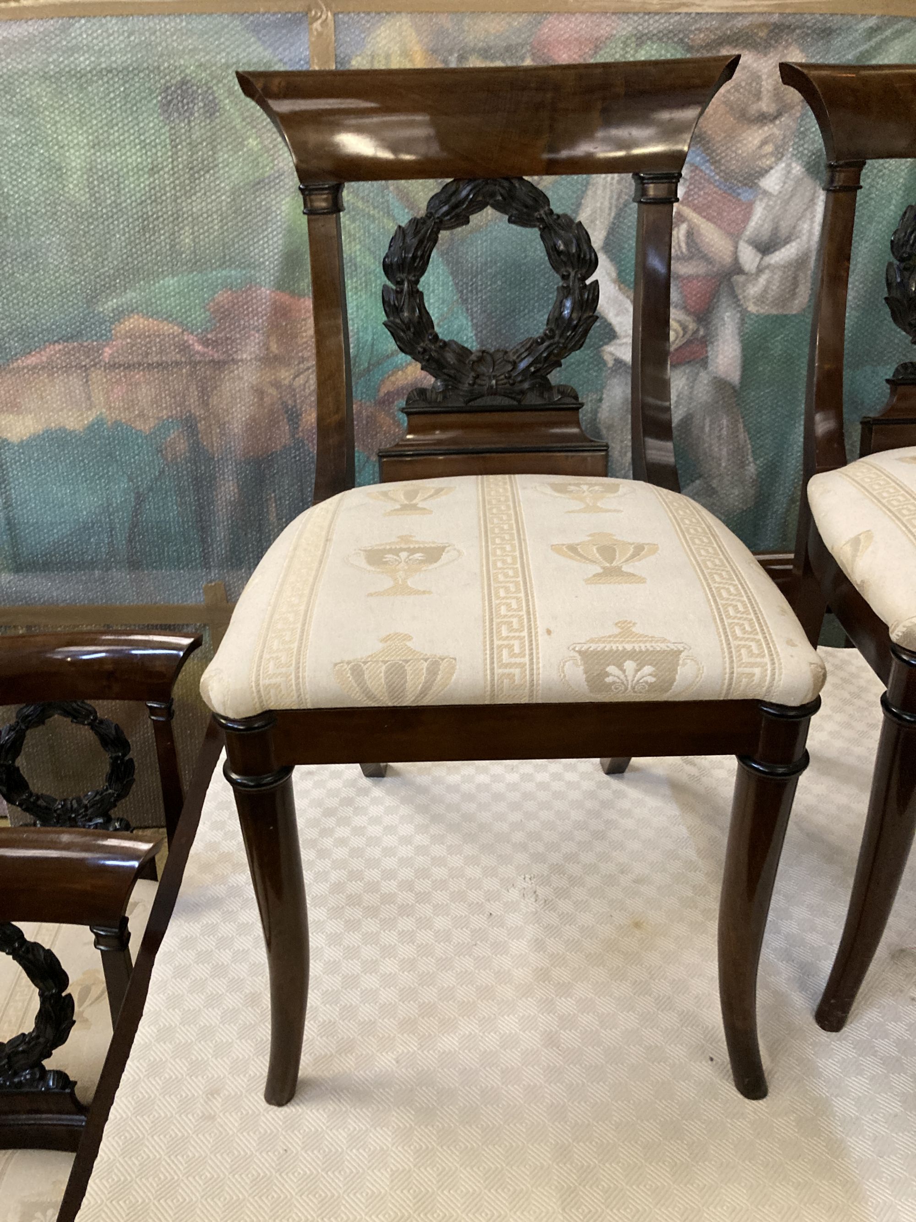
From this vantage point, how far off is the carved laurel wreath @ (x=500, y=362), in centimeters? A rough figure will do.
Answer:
About 132 cm.
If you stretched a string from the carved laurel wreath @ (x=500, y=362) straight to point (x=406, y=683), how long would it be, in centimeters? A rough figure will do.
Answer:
It's about 44 cm.
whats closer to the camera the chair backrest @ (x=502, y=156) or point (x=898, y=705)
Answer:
Closer: point (x=898, y=705)
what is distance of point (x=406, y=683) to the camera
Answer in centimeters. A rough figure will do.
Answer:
Around 98 cm.
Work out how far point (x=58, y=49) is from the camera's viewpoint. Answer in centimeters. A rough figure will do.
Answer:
150 cm from the camera.
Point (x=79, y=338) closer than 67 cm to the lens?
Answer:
no
